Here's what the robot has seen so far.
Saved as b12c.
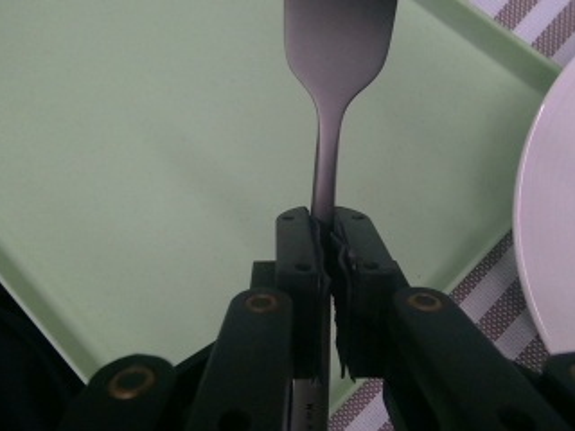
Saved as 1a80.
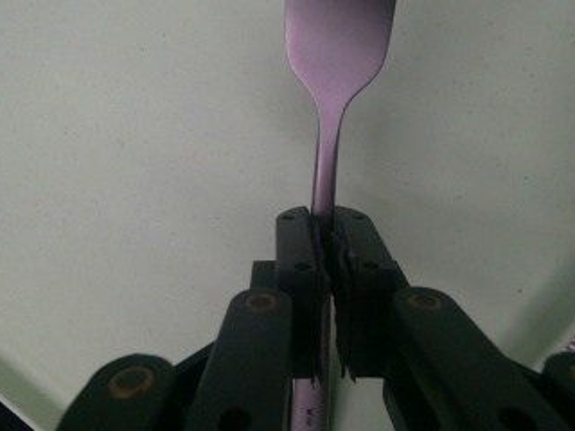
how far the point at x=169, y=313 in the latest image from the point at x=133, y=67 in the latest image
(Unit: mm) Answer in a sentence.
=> The point at x=133, y=67 in the latest image lies at a distance from the point at x=169, y=313 in the latest image of about 95 millimetres.
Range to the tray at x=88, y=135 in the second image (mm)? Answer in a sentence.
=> The camera is separated from the tray at x=88, y=135 in the second image by 154 millimetres.
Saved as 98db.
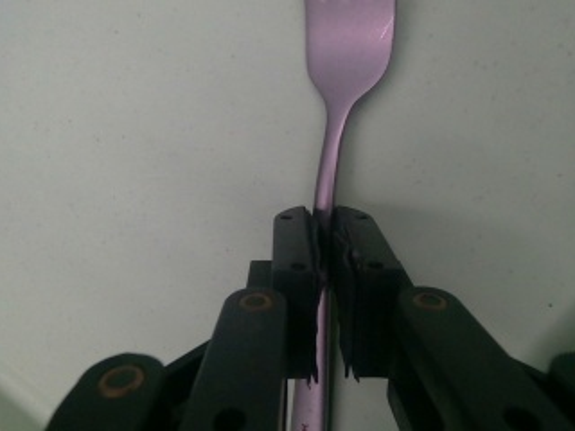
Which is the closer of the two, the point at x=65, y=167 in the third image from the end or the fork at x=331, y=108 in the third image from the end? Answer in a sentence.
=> For the point at x=65, y=167 in the third image from the end versus the fork at x=331, y=108 in the third image from the end, closer to the camera is the fork at x=331, y=108 in the third image from the end.
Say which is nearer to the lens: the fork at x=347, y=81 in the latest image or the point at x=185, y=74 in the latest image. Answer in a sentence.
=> The nearer to the camera, of the fork at x=347, y=81 in the latest image and the point at x=185, y=74 in the latest image, is the fork at x=347, y=81 in the latest image.
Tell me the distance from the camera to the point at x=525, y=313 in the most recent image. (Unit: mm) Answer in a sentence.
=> The scene depth at the point at x=525, y=313 in the most recent image is 106 millimetres.
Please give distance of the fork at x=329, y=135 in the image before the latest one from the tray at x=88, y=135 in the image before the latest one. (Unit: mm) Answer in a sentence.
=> The fork at x=329, y=135 in the image before the latest one and the tray at x=88, y=135 in the image before the latest one sit about 110 millimetres from each other.
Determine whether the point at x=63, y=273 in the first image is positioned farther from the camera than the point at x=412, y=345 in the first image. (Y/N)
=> Y
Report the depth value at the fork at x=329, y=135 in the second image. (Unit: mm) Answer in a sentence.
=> The fork at x=329, y=135 in the second image sits 90 millimetres from the camera.
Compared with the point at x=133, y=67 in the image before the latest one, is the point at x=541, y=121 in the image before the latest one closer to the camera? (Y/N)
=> Y
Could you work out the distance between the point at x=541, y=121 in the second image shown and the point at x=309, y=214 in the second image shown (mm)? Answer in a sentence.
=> From the point at x=541, y=121 in the second image shown to the point at x=309, y=214 in the second image shown it is 73 millimetres.
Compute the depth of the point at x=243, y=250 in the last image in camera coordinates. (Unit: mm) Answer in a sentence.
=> The z-distance from the camera to the point at x=243, y=250 in the last image is 127 millimetres.
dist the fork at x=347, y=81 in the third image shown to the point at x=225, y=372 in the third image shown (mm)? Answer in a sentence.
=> Between the fork at x=347, y=81 in the third image shown and the point at x=225, y=372 in the third image shown, the distance is 65 millimetres.
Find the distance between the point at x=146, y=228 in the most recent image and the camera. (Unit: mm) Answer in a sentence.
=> The distance between the camera and the point at x=146, y=228 in the most recent image comes out to 135 millimetres.
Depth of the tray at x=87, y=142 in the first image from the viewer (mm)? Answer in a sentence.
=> The tray at x=87, y=142 in the first image lies at roughly 230 millimetres from the camera.
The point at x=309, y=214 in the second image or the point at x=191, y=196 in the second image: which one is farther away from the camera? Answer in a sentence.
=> Of the two, the point at x=309, y=214 in the second image and the point at x=191, y=196 in the second image, the farther is the point at x=191, y=196 in the second image.
